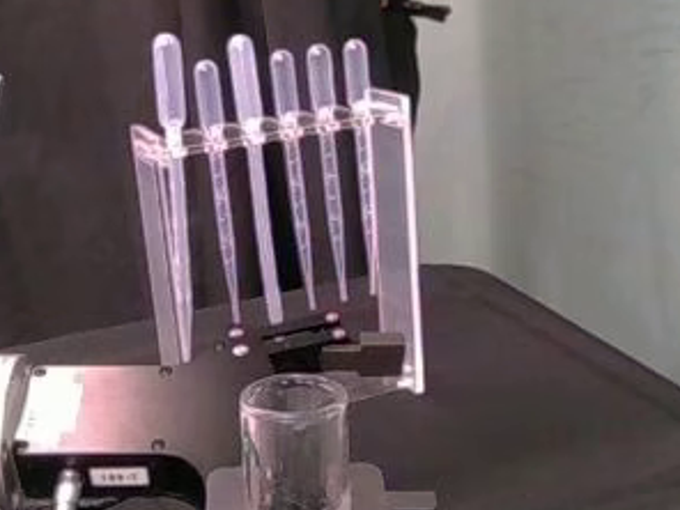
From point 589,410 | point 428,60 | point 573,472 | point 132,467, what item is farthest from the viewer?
point 428,60

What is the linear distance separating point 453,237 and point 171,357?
1.008 metres

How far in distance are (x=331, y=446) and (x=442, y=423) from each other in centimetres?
43.0

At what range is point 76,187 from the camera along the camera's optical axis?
1211 millimetres

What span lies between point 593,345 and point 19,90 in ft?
2.701

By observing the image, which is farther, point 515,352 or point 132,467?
point 515,352

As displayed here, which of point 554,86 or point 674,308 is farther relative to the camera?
point 554,86

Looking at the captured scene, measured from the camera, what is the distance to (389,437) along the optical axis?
0.557m

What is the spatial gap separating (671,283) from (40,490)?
2.772 ft

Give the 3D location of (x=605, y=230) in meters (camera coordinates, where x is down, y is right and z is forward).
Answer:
(-0.031, 0.314, 1.123)

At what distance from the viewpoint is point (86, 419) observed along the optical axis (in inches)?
13.05

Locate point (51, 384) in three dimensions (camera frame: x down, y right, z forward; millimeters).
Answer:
(50, -110, 341)

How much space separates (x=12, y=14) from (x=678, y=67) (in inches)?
31.28

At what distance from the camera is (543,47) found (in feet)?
3.811

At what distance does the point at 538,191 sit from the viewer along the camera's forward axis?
124.1cm

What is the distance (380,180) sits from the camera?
57.2 centimetres

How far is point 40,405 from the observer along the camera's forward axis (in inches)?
13.15

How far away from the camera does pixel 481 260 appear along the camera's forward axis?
1.432m

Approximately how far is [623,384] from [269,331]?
0.306 meters

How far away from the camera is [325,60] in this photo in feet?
1.761

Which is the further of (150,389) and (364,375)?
(364,375)

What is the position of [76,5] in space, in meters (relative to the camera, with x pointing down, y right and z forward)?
(-0.326, -0.344, 1.134)

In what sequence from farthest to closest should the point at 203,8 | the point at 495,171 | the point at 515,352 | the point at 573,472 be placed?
the point at 495,171 → the point at 203,8 → the point at 515,352 → the point at 573,472
